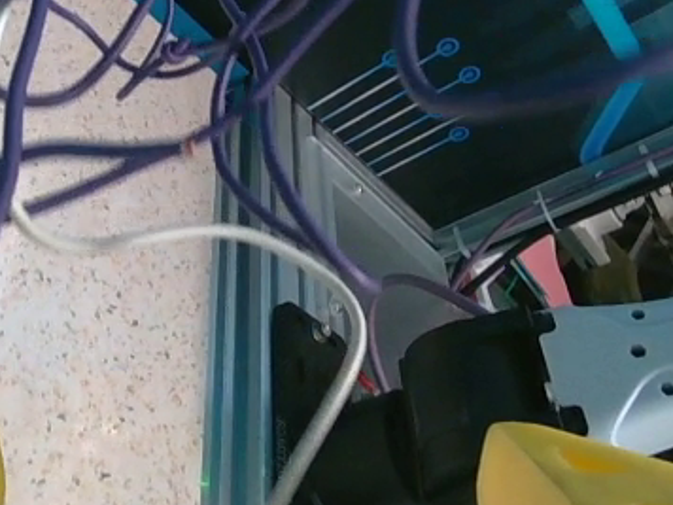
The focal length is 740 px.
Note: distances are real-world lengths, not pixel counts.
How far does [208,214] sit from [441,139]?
0.29m

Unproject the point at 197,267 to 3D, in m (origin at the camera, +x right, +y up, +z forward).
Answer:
(-0.079, -0.008, 0.410)

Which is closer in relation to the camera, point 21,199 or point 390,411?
point 21,199

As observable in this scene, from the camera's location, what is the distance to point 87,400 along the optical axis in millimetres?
308

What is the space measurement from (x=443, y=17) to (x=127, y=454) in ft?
1.31

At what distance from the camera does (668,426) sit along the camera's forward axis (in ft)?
1.08

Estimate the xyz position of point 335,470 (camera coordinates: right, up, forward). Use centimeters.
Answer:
(-0.2, -11.1, 39.2)

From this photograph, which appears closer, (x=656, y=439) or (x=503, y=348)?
(x=656, y=439)

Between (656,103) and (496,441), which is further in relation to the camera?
(656,103)

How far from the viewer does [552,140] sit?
0.69m

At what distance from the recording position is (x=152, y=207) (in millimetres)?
397

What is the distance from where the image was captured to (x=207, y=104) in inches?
19.34

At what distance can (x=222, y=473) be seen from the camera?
1.205 ft

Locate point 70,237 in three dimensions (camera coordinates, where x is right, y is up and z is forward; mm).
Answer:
(-123, 7, 330)

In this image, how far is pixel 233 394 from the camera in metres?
0.40

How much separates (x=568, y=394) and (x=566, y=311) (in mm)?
42

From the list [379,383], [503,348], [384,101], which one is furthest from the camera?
[384,101]

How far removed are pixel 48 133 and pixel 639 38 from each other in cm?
46.9

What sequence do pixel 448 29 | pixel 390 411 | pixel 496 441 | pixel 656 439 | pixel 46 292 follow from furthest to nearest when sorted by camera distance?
pixel 448 29, pixel 390 411, pixel 656 439, pixel 46 292, pixel 496 441

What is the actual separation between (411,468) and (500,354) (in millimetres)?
72

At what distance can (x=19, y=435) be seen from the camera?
0.897 ft

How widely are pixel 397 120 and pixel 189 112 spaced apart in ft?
0.76

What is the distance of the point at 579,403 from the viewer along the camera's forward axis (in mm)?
333
